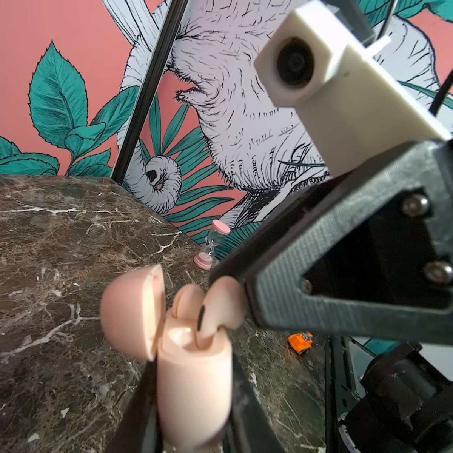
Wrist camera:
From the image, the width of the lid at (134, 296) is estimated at 1.8 cm.
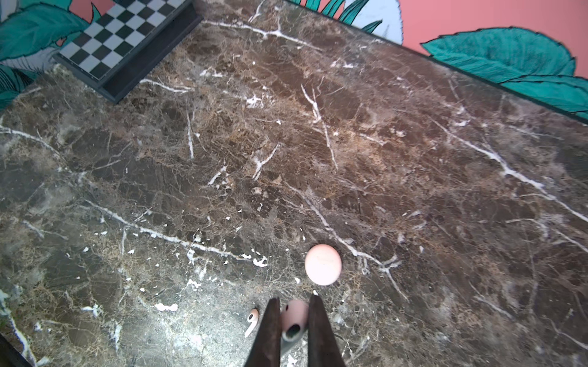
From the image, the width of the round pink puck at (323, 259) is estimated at 4.9 cm.
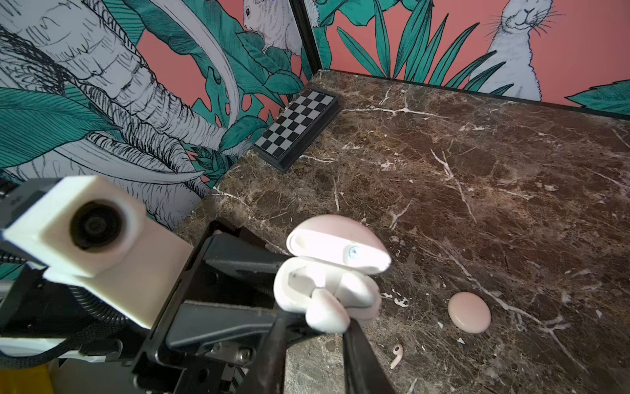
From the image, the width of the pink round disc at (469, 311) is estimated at 5.0 cm.
